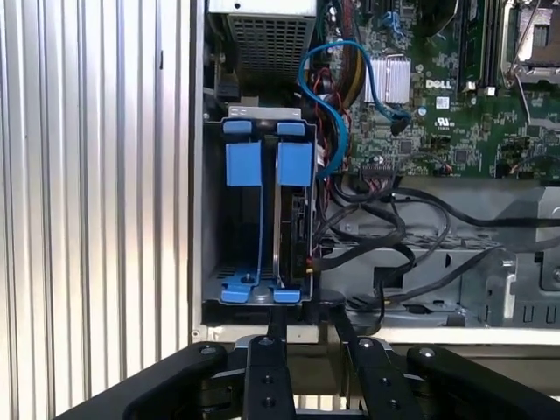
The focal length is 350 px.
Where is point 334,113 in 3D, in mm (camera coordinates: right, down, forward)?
(39, -71, 244)

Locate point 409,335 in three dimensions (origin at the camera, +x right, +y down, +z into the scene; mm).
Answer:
(79, 73, 209)

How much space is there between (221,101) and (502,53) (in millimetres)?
298

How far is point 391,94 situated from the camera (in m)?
0.339

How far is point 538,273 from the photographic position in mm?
282

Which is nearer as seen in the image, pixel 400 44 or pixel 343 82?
pixel 343 82

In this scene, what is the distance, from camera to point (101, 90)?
0.353 metres

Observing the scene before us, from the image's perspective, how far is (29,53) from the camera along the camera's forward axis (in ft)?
1.138

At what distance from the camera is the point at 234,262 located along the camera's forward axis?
0.314 m

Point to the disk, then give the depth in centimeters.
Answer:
[296, 235], 21.9 centimeters

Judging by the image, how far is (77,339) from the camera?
364mm

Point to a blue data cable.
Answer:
[340,137]

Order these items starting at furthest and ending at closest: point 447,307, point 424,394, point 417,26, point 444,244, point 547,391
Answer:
point 417,26
point 444,244
point 447,307
point 547,391
point 424,394

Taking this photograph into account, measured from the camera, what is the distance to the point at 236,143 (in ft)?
0.690

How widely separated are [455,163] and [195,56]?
280mm

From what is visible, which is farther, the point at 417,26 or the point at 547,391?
the point at 417,26

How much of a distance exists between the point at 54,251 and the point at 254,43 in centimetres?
29.4

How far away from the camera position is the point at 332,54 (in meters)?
0.335

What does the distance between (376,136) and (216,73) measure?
18.7 cm
